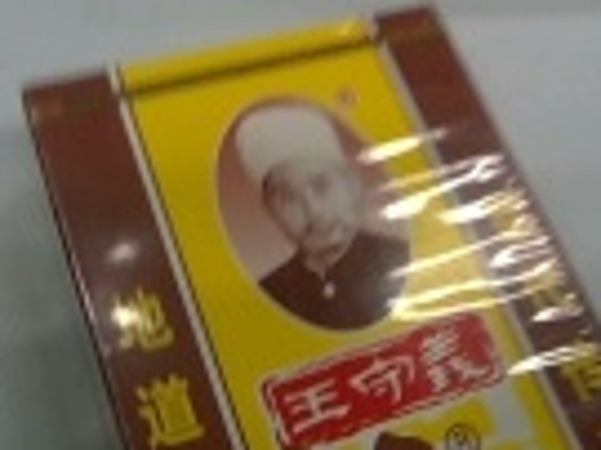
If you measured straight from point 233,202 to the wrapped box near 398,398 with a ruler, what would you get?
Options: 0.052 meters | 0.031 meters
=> 0.031 meters
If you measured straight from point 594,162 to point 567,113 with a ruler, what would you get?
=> 0.010 meters.
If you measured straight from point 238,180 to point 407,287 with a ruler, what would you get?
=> 0.025 meters.
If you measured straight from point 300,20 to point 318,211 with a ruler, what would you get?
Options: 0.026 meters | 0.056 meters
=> 0.056 meters
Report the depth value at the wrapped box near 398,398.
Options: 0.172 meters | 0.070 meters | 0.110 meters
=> 0.110 meters
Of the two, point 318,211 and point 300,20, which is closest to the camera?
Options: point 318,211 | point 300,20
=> point 318,211
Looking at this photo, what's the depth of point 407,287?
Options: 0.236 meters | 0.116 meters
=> 0.116 meters
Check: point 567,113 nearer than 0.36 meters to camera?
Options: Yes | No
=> Yes
